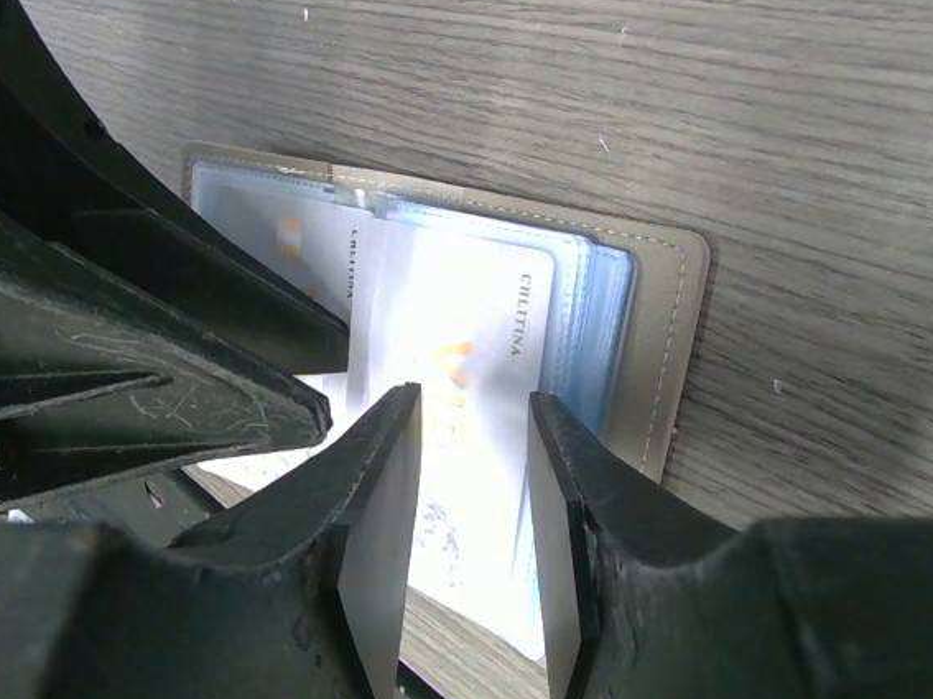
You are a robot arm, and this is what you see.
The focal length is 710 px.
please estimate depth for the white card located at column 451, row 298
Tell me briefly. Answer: Close to 16.0 centimeters.
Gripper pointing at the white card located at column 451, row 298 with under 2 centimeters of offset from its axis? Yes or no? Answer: Yes.
